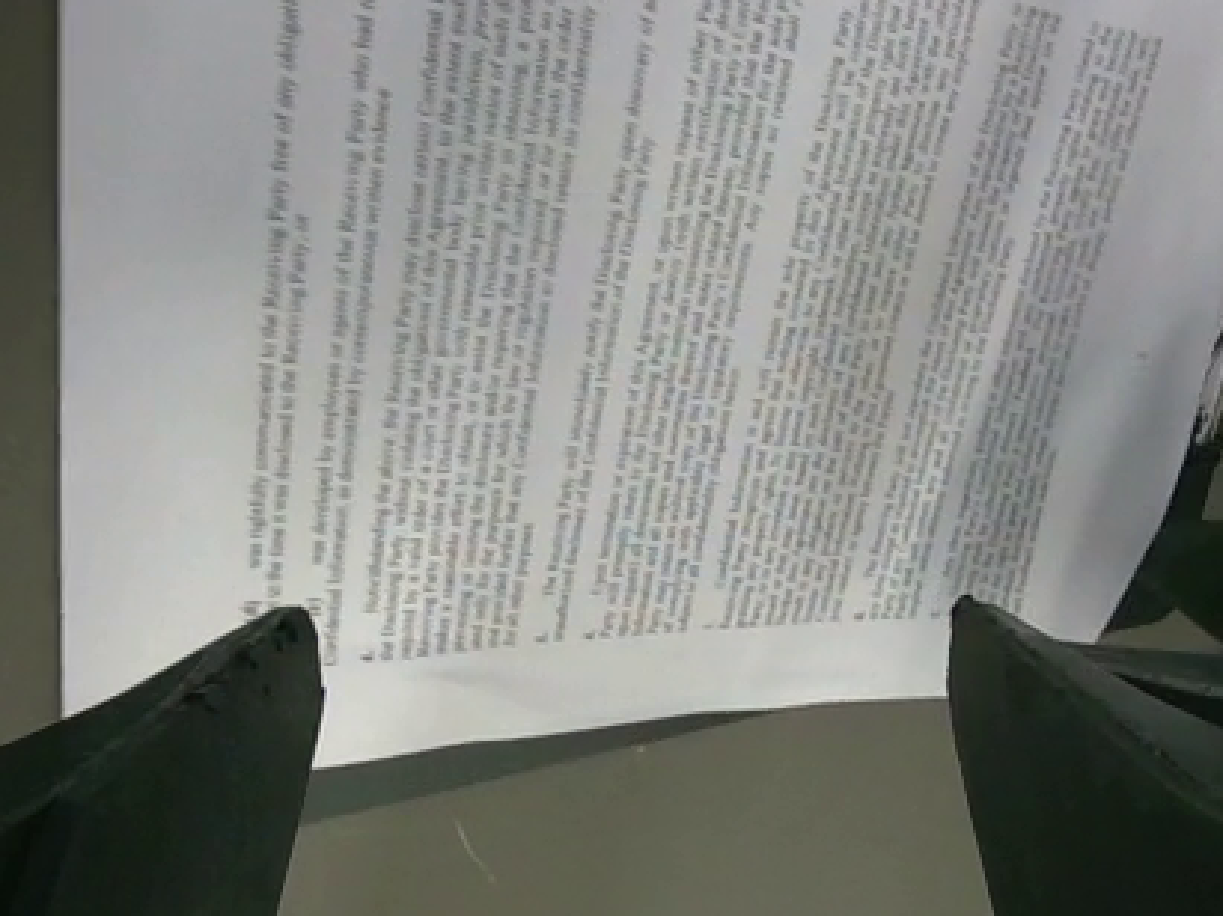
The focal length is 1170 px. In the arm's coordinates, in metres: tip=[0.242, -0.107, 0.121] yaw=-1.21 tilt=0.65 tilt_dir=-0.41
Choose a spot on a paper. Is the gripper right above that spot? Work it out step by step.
Paper: at (656, 215)
Where the gripper would land: (386, 390)
Gap right in the image ≈ 0.062 m
Gap up in the image ≈ 0.030 m
Image right, in the arm's axes = (cos(yaw), sin(yaw)) = (cos(-1.21), sin(-1.21)) = (0.353, -0.936)
Image up, in the arm's axes = (-sin(yaw), cos(yaw)) = (0.936, 0.353)
Move = gap right · image right + gap up · image up = 0.062 · (0.353, -0.936) + 0.030 · (0.936, 0.353) = (0.050, -0.047) m
Goal = tip + move = (0.242, -0.107) + (0.050, -0.047) = (0.292, -0.154) m
Distance to move = √(0.050² + (-0.047)²) = 0.069 m
Lined up (within 0.02 m)? 0.069 ≥ 0.02, so no
